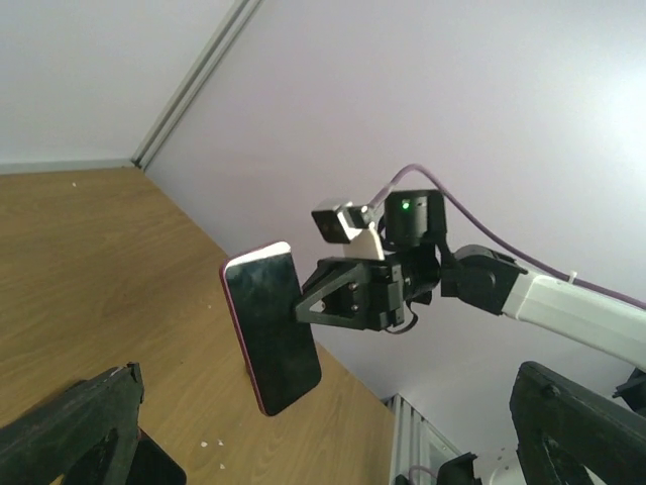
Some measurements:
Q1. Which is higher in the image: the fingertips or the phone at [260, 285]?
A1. the phone at [260, 285]

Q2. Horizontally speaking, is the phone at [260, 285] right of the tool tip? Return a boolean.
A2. false

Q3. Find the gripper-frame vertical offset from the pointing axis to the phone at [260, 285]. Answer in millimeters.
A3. 98 millimeters down

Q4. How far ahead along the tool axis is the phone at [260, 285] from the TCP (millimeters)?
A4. 210 millimeters

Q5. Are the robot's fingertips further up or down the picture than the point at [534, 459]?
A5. up

